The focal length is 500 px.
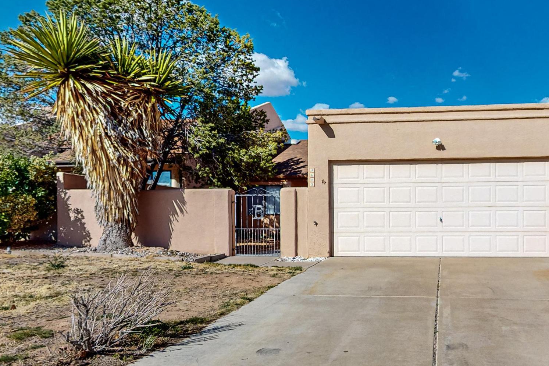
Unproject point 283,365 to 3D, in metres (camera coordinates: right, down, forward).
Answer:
(0.09, 1.78, 4.83)

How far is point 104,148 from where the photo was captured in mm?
13031

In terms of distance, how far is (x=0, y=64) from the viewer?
16.4 meters

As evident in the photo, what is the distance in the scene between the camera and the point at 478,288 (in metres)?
8.57

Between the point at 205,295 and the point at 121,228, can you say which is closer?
the point at 205,295

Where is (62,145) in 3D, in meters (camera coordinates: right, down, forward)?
(-7.51, -1.31, 17.67)

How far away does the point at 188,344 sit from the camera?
18.2 feet

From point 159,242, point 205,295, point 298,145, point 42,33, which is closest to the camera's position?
point 205,295

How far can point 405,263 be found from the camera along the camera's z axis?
11.8 metres

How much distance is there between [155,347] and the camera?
214 inches

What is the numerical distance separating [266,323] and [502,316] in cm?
315

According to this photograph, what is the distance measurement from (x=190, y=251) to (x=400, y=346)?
9639 millimetres

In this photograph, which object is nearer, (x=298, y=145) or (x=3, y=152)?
(x=3, y=152)

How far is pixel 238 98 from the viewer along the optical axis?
17.0 meters

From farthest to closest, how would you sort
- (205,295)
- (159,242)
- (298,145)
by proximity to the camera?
(298,145) → (159,242) → (205,295)

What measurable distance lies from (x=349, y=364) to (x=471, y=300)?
3661 millimetres

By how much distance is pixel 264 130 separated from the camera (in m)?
19.4

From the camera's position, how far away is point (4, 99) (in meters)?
16.4

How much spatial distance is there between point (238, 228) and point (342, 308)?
28.5ft

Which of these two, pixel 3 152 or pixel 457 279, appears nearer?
pixel 457 279

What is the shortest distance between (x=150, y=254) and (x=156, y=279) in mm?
4043

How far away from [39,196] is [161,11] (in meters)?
6.87

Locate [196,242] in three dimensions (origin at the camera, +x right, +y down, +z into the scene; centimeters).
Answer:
(-224, 171, 1422)
